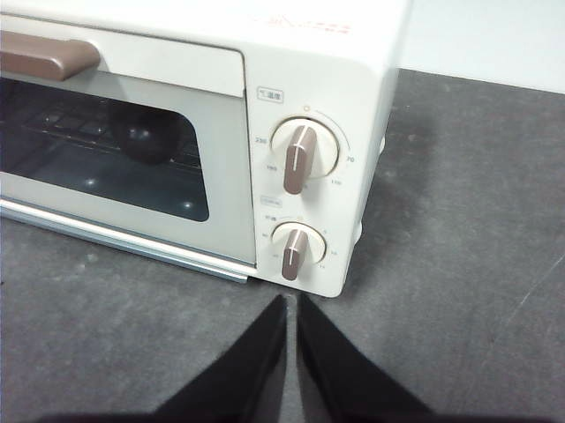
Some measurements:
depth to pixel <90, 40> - 20 cm
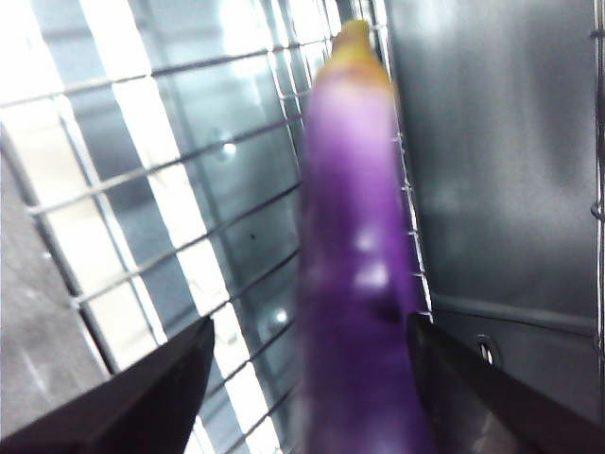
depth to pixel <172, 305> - 20 cm
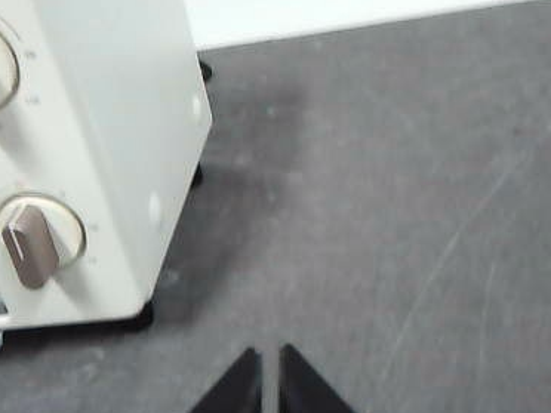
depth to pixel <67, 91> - 24 cm
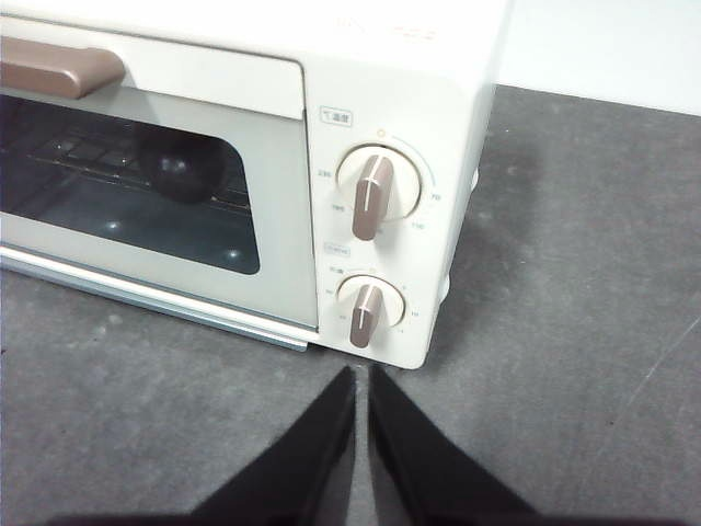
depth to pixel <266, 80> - 19 cm
